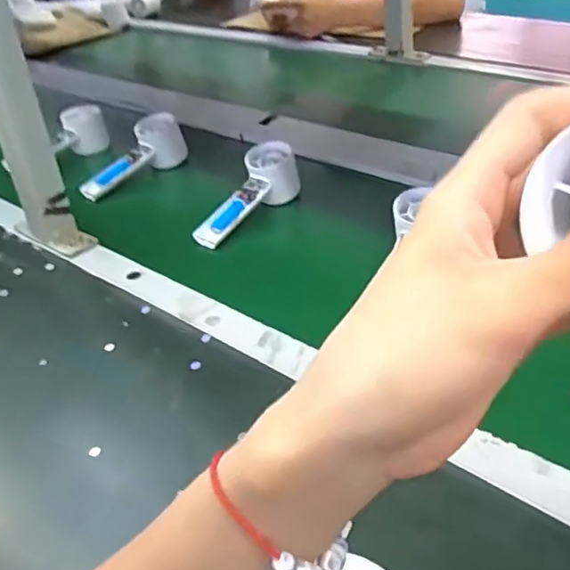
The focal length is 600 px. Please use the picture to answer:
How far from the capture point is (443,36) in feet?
3.968

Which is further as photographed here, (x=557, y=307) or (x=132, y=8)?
(x=132, y=8)

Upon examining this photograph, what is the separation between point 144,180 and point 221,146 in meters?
0.119

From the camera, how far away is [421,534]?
1.257ft

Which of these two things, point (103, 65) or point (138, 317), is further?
point (103, 65)

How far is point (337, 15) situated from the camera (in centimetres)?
114.5

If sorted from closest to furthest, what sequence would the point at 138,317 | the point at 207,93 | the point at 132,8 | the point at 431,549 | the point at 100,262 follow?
1. the point at 431,549
2. the point at 138,317
3. the point at 100,262
4. the point at 132,8
5. the point at 207,93

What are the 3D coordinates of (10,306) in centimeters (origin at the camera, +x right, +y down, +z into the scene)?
(-26.7, 2.1, 60.1)

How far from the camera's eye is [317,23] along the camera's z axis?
3.791ft

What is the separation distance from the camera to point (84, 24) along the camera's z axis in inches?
59.26

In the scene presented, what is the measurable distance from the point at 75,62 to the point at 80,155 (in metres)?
0.660

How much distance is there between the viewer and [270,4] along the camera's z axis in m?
1.179

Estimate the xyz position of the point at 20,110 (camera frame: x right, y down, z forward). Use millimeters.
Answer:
(-262, -173, 612)

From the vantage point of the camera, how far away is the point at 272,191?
0.710 m

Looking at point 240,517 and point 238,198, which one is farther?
point 238,198

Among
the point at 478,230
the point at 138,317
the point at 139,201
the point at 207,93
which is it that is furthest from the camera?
the point at 207,93

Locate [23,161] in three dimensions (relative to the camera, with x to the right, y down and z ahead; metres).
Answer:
(-0.268, -0.127, 0.632)

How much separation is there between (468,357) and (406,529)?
27.3 centimetres

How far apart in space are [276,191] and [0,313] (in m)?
0.321

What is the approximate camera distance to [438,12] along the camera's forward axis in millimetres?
1171

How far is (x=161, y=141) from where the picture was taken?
82.4 centimetres

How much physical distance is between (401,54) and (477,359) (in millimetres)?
1009

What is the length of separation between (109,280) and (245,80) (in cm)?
124.3
